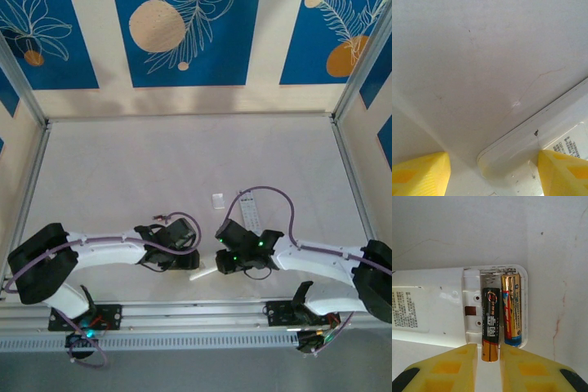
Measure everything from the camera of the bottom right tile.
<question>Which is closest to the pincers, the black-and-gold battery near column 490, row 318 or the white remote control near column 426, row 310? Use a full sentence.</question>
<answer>Relative to the fingertips, the closer of the black-and-gold battery near column 490, row 318 and the white remote control near column 426, row 310 is the black-and-gold battery.</answer>
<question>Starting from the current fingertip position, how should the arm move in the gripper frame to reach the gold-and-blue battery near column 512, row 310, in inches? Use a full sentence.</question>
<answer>Expressed in the hand's own frame, the displacement to the gold-and-blue battery near column 512, row 310 is 0.5in right, 0.9in up and 0.3in forward.</answer>
